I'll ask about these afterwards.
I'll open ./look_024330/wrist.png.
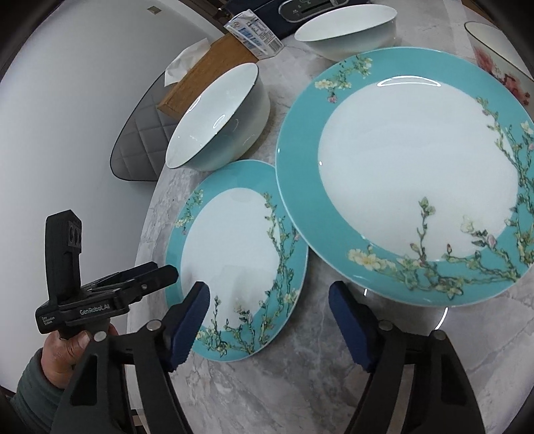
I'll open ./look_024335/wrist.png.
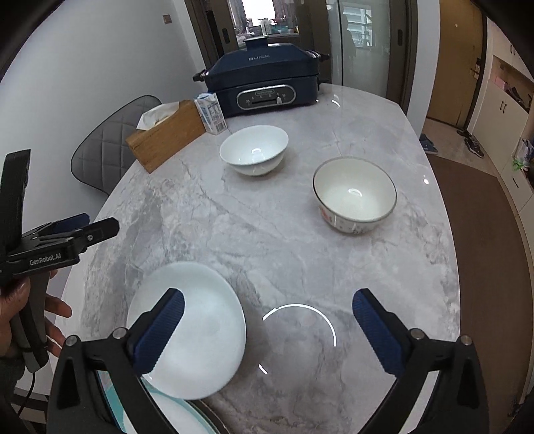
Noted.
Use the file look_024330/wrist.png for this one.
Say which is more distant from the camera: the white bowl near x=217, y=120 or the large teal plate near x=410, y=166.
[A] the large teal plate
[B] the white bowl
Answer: B
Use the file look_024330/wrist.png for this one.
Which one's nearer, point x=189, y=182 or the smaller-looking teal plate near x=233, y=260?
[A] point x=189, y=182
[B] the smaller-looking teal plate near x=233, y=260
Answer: B
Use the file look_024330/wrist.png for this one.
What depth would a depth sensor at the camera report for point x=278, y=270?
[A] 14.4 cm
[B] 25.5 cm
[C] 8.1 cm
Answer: A
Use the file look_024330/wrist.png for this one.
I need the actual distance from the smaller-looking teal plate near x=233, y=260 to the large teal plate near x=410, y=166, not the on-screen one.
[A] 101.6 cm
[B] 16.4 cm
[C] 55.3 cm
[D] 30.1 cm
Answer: B
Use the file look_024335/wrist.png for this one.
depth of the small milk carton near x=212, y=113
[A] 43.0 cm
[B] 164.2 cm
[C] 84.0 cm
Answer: A
